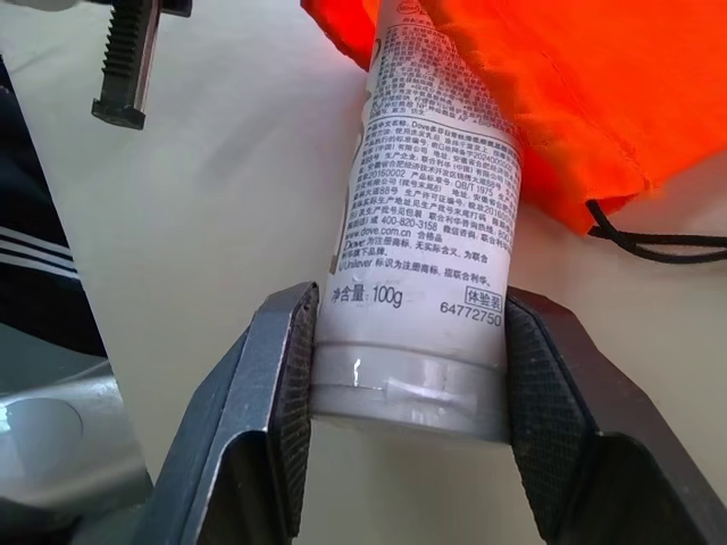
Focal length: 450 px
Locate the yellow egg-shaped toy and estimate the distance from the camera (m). Can't see any yellow egg-shaped toy
